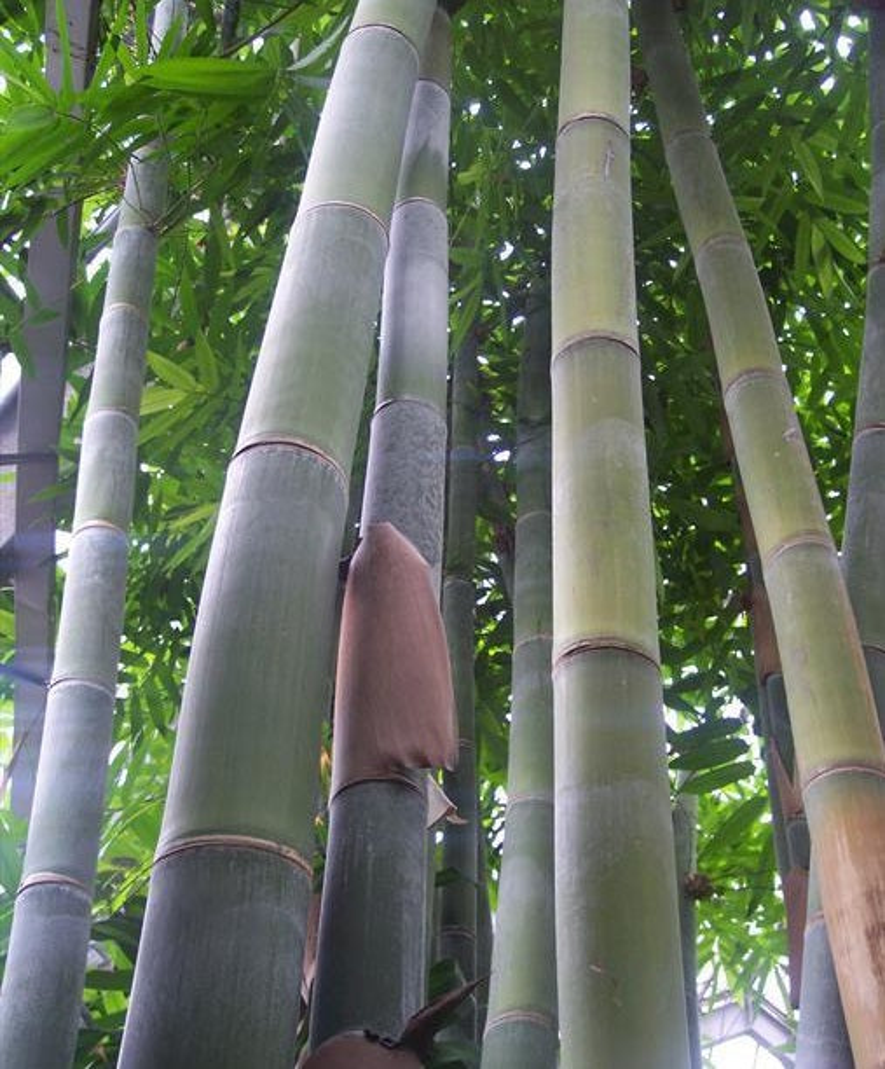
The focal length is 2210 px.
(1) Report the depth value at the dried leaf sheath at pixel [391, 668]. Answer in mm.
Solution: 2172 mm
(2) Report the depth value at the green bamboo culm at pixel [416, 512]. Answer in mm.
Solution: 2464 mm
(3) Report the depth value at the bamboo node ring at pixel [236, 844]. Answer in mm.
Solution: 1924 mm
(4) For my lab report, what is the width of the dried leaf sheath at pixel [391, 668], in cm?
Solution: 10.7 cm
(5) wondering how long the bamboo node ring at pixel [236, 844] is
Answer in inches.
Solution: 5.2 in
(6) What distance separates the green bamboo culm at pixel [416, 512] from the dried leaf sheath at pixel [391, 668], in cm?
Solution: 33.1 cm
